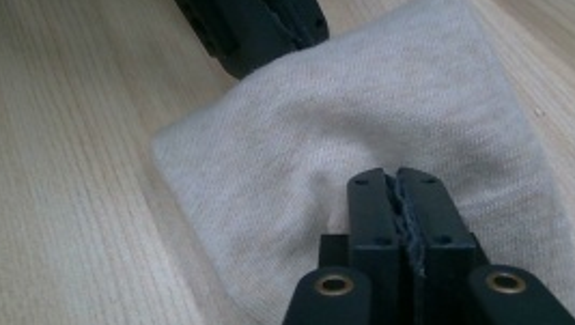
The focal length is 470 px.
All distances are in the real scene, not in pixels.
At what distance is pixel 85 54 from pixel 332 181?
0.363 ft

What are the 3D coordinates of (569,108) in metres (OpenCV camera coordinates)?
(0.083, -0.016, 0.128)

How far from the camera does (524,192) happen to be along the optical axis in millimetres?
86

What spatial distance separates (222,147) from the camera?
110 millimetres

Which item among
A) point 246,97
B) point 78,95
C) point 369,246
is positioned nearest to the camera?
point 369,246

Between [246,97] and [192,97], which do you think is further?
[192,97]

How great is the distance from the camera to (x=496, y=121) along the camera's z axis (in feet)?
0.293

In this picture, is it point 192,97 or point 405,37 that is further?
point 192,97

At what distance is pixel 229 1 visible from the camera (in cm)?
12.0

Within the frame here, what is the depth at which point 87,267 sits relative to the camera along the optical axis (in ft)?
0.420

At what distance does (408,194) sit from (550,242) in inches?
1.39

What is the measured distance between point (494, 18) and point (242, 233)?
0.366ft

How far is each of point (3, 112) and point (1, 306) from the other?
6.3 centimetres

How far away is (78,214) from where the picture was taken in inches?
5.37

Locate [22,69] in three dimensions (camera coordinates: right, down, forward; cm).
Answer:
(-8.6, -3.0, 16.7)

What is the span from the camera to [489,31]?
5.76 inches

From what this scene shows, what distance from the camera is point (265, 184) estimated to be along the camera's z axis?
99 millimetres

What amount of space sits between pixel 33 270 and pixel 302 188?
0.261 ft

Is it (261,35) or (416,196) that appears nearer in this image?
(416,196)

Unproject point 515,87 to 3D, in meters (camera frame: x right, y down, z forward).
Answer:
(0.069, -0.023, 0.134)

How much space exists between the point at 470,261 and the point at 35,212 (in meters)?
0.122

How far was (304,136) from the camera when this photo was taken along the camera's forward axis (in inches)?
4.10

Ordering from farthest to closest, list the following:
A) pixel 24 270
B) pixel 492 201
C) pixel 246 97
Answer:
pixel 24 270 > pixel 246 97 > pixel 492 201
